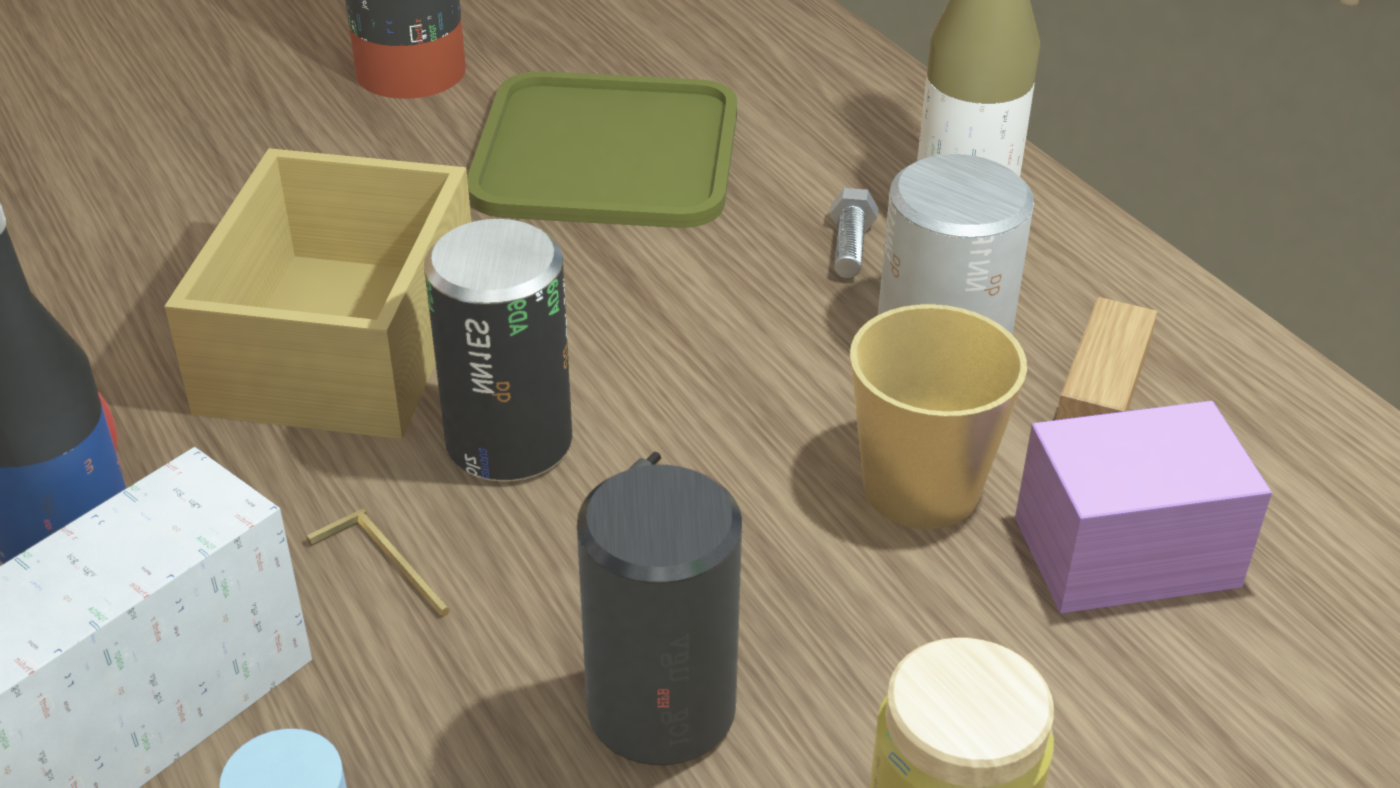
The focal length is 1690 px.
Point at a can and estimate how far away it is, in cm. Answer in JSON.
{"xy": [956, 237], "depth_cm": 84.9}
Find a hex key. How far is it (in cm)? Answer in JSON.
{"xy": [387, 548], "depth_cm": 82.0}
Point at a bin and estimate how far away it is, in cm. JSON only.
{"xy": [321, 265], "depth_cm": 99.8}
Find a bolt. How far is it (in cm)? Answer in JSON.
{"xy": [851, 228], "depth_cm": 100.1}
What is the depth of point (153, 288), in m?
0.985
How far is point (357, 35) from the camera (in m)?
1.132
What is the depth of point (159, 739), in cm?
71.4
